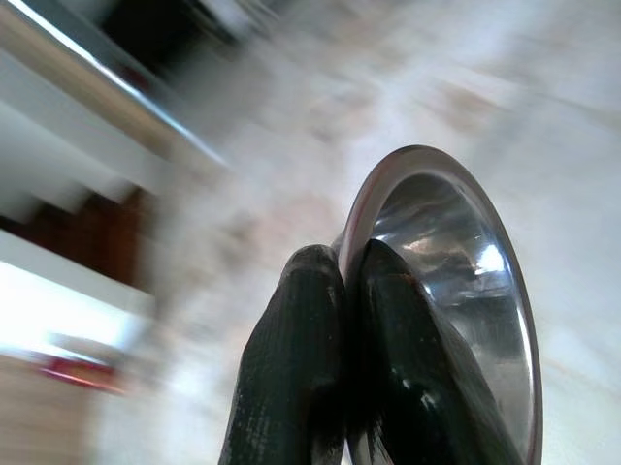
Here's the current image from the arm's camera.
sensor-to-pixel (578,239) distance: 82.8 cm
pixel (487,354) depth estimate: 17.4 cm
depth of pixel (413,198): 14.9 cm
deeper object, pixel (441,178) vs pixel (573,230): pixel (573,230)
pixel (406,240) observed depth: 16.7 cm
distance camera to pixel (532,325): 17.2 cm
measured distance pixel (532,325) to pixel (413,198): 8.2 cm
